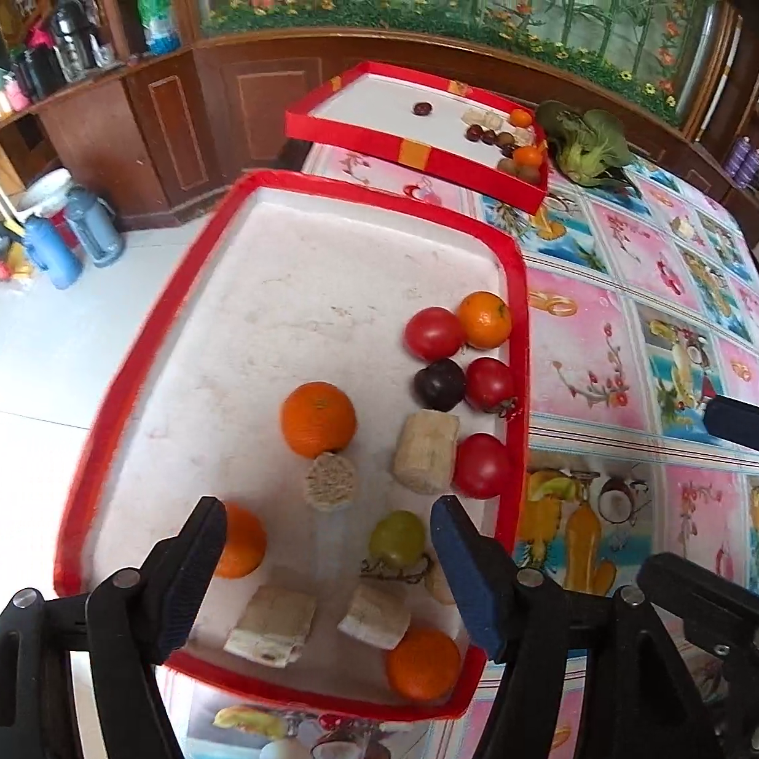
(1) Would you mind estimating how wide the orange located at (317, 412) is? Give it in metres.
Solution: I'd say 0.034 metres.
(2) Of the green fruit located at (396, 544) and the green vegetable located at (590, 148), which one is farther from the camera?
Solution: The farther one is the green vegetable.
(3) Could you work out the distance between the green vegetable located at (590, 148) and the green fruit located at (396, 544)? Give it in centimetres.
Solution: My estimate is 44.6 centimetres.
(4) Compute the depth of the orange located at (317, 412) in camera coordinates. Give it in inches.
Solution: About 6.6 inches.
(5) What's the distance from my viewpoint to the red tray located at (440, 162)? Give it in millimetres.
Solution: Its depth is about 280 millimetres.
